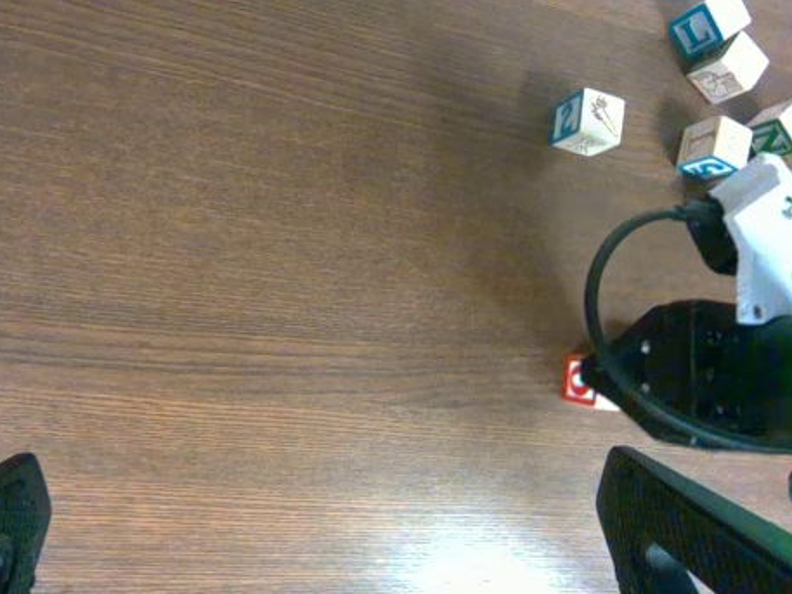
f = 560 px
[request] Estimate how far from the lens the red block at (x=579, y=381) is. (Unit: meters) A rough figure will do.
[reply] Close to 0.35 m.
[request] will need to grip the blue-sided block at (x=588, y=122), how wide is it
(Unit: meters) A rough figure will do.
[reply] Around 0.04 m, I'd say.
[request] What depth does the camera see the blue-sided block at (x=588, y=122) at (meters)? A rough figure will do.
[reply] Depth: 0.35 m.
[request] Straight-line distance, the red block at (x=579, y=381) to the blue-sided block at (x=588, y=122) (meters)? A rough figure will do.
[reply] ~0.16 m
